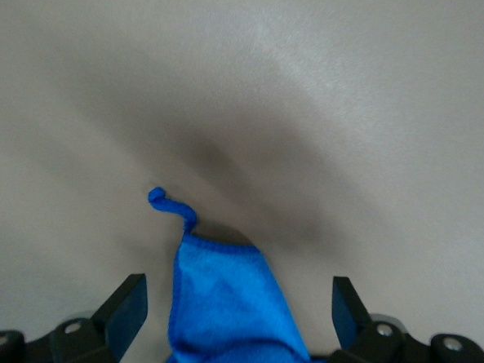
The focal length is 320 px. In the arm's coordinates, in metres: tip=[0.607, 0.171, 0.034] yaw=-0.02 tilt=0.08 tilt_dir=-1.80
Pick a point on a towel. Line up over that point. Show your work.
Towel: at (231, 317)
Spot straight below the gripper: (245, 258)
Gap right in the picture: about -0.011 m
Gap up in the picture: about -0.046 m
Picture right, in the arm's axes = (cos(yaw), sin(yaw)) = (cos(-0.02), sin(-0.02)) = (1.000, -0.020)
Picture up, in the arm's axes = (-sin(yaw), cos(yaw)) = (0.020, 1.000)
Move = gap right * picture right + gap up * picture up = -0.011 * (1.000, -0.020) + (-0.046) * (0.020, 1.000) = (-0.012, -0.046) m
Target = tip + move = (0.607, 0.171) + (-0.012, -0.046) = (0.595, 0.125) m
Length of the move = sqrt((-0.012)^2 + (-0.046)^2) = 0.048 m
Already lined up (within 0.02 m)? 0.048 >= 0.02, so no
